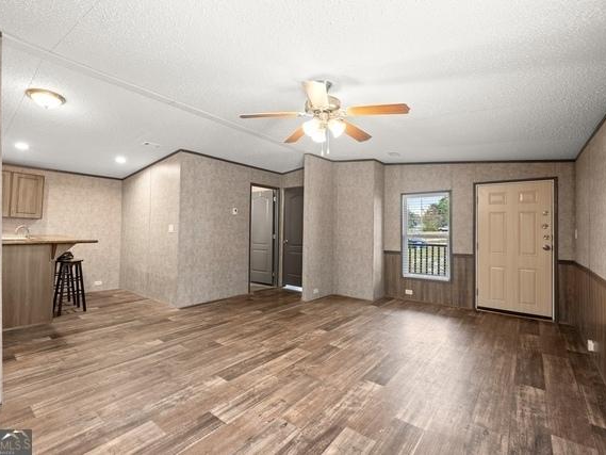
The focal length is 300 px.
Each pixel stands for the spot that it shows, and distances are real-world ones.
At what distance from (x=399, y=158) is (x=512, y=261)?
2.41 meters

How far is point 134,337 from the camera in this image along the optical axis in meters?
3.48

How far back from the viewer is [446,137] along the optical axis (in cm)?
394

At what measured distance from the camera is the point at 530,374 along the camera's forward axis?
2.77 metres

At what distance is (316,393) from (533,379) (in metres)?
1.92

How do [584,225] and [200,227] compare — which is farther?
[200,227]

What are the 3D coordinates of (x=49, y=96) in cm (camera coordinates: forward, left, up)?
(275, 238, 123)

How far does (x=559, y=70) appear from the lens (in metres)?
2.23

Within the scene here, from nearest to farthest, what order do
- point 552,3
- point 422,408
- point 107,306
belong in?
1. point 552,3
2. point 422,408
3. point 107,306

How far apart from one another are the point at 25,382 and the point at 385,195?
5472 mm

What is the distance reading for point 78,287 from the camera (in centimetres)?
467

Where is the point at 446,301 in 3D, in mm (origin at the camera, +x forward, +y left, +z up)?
(5269, -2495, -1279)

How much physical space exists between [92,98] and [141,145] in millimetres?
1621

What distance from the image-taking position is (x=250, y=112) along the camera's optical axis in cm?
328

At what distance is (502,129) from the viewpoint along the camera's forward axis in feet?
11.5

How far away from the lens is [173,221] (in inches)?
191

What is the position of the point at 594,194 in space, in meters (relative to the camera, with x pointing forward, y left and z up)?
(3.23, -3.07, 0.35)

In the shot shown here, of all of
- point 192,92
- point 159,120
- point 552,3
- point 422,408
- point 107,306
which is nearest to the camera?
point 552,3

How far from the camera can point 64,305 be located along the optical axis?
4.87 meters

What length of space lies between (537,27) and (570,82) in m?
0.92

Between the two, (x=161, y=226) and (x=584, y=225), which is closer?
(x=584, y=225)

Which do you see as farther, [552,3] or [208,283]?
[208,283]

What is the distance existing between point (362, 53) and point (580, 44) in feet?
4.37
